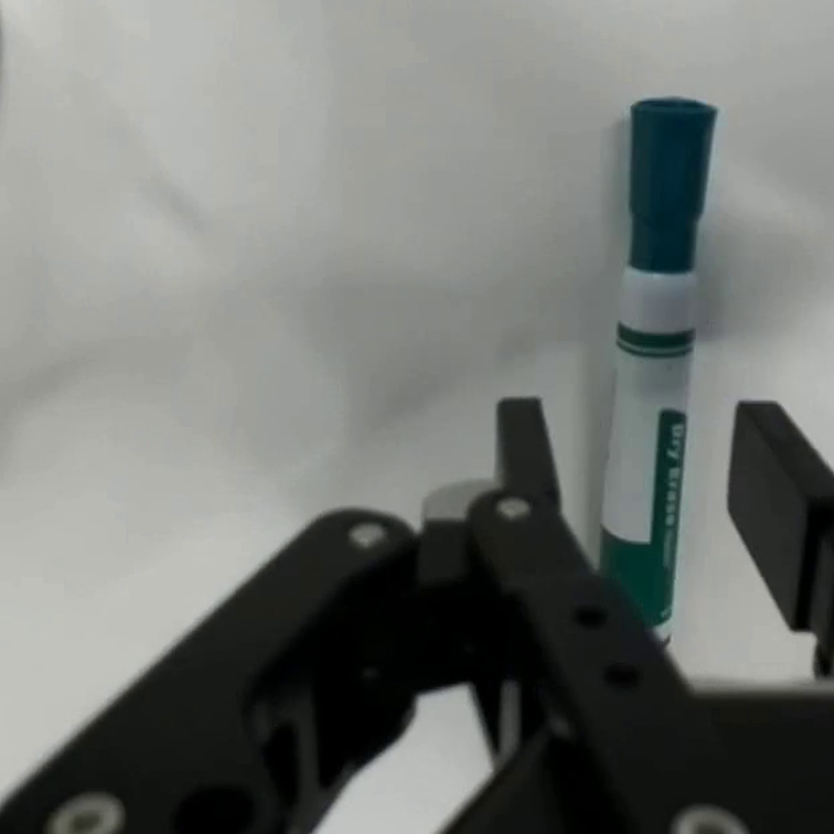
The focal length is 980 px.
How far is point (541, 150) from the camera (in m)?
0.232
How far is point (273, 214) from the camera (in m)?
0.245
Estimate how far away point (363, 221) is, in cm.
24.2
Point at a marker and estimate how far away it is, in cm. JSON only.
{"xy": [672, 122], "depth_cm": 21.0}
